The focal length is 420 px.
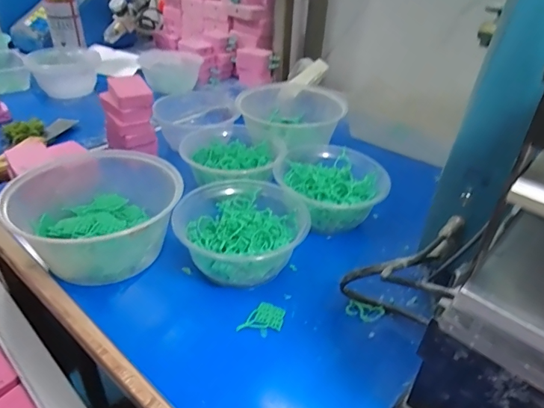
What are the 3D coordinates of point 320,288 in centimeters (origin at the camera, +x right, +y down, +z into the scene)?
(5.0, 8.6, 42.5)

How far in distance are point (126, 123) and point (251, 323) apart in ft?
1.096

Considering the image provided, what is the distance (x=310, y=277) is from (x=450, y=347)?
0.640 ft

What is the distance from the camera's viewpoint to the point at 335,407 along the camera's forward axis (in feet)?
1.065

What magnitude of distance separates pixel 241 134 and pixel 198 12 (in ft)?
1.808

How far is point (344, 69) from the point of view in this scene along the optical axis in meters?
0.889

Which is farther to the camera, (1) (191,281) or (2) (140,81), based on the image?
(2) (140,81)

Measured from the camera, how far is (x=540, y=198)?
0.184 m

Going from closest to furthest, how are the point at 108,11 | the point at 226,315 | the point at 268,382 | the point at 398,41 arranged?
the point at 268,382, the point at 226,315, the point at 398,41, the point at 108,11

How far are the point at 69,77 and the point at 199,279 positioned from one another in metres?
0.598

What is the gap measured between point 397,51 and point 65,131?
25.17 inches

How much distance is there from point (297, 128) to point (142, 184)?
0.776 feet

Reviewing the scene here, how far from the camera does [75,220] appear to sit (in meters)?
0.451

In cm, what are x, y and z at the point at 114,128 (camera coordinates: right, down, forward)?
(-21.3, -10.2, 56.8)

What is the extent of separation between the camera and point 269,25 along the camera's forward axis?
90.7 centimetres

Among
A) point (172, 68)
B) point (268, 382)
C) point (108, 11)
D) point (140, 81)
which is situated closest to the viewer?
point (268, 382)

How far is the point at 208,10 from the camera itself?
0.998 m

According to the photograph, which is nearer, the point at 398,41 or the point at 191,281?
the point at 191,281

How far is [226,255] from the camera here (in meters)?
0.399

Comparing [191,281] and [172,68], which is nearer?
[191,281]

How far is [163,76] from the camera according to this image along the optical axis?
916 millimetres

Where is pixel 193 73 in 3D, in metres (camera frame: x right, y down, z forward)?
(-0.167, -0.278, 0.895)

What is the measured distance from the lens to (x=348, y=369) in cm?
35.4
